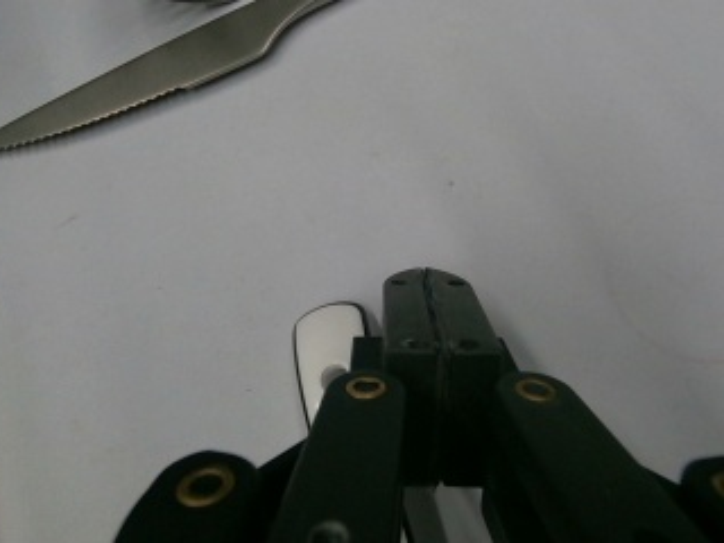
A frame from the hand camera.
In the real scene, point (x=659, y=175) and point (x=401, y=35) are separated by 3.2 inches, point to point.
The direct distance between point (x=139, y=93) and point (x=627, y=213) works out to 5.5 inches.
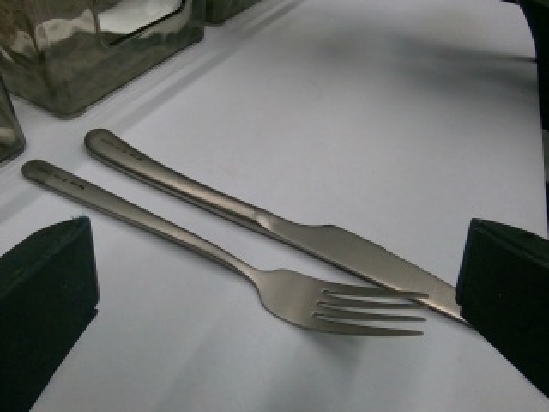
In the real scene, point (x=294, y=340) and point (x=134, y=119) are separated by 6.2 inches, point to point.
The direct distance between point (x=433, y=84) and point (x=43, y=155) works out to 11.1 inches.
